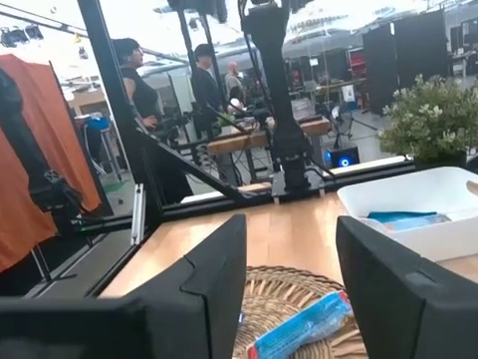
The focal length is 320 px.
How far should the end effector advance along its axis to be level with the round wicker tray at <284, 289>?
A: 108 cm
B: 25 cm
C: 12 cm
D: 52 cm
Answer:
B
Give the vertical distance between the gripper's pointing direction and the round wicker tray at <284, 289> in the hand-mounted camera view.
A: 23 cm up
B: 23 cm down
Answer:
B
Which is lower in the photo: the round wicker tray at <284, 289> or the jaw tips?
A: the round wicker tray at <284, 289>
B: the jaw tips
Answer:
A
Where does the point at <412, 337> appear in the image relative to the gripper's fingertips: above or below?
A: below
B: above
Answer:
A
